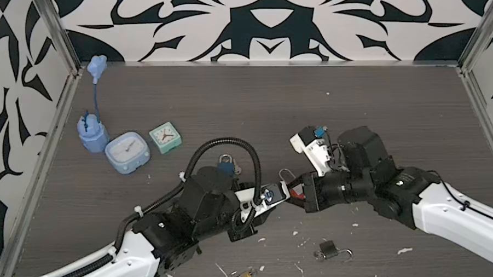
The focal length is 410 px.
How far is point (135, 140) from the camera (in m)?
1.034
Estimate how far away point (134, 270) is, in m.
0.538
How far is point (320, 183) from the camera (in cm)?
72.0
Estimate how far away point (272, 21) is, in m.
1.177
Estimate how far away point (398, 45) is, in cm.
124.6
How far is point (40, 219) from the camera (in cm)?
95.1
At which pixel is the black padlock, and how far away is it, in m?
(328, 249), 0.885 m
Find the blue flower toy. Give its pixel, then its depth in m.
(93, 137), 0.999 m
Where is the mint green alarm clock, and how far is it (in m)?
(166, 135), 1.049 m
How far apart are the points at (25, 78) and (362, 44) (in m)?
0.929
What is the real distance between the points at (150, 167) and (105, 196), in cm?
12.1
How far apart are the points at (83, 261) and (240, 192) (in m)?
0.280
